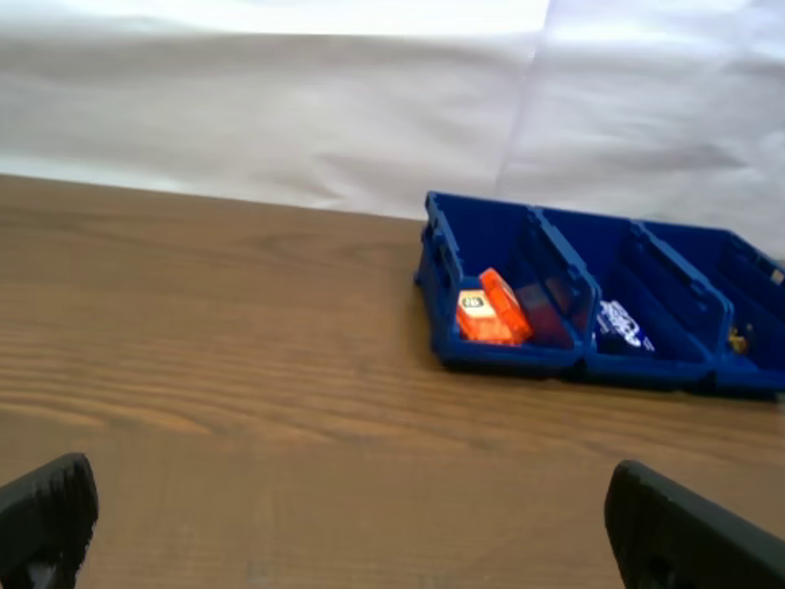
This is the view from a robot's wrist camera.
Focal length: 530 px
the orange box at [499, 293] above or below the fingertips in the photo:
above
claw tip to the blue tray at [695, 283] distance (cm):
40.4
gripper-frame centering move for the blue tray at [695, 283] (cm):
24.8 right, 9.5 down
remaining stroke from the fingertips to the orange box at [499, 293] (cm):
33.3
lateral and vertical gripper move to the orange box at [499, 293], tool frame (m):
0.111 right, 0.122 down
